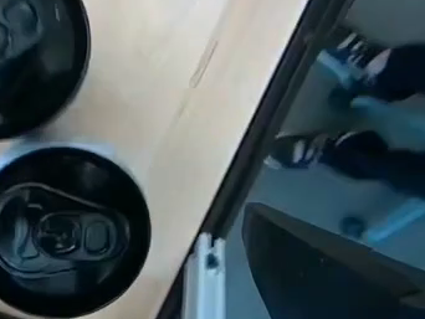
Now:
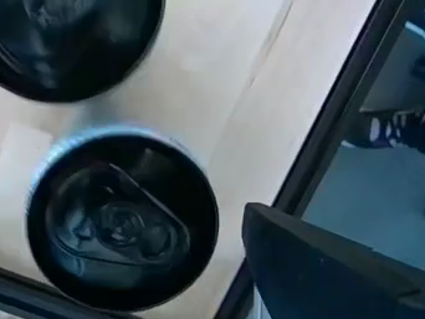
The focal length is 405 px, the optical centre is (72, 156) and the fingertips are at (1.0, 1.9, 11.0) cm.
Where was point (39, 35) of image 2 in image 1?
out of view
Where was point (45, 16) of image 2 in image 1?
out of view
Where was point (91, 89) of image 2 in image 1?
[25, 124]
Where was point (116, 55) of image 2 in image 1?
[48, 91]
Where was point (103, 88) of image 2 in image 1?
[38, 122]
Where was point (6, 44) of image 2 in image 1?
out of view
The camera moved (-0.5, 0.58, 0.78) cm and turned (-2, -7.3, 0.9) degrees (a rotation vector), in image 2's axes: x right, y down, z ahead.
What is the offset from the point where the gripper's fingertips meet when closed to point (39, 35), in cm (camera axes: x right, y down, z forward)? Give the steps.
In image 1: out of view, so can't triangulate
Estimated depth ≈ 10.8 cm
Right of the camera = (x − centre x) × depth ÷ focal length = (39 − 72) × 10.8 ÷ 405 = -0.9 cm
Down from the camera = (y − centre y) × depth ÷ focal length = (35 − 156) × 10.8 ÷ 405 = -3.2 cm
From the fingertips = (right, down, depth) − fingertips = (-0.9, -3.2, 10.8) − (1.0, 1.9, 11.0) = (-1.9, -5.1, -0.2) cm
If I closed now, would that point be between the fingertips? no
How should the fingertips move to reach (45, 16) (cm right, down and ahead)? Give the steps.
In image 1: out of view, so can't triangulate
Estimated depth ≈ 10.7 cm
Right of the camera = (x − centre x) × depth ÷ focal length = (45 − 72) × 10.7 ÷ 405 = -0.7 cm
Down from the camera = (y − centre y) × depth ÷ focal length = (16 − 156) × 10.7 ÷ 405 = -3.7 cm
From the fingertips = (right, down, depth) − fingertips = (-0.7, -3.7, 10.7) − (1.0, 1.9, 11.0) = (-1.7, -5.6, -0.3) cm
If I closed now, would that point be between the fingertips? no
